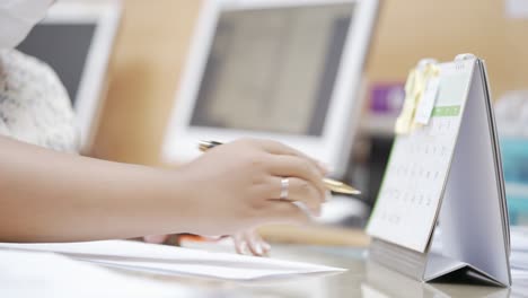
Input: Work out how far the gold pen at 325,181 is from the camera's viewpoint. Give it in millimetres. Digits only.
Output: 791
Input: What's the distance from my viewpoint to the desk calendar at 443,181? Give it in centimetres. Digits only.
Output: 78.9
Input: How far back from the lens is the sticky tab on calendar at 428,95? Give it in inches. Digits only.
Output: 34.2
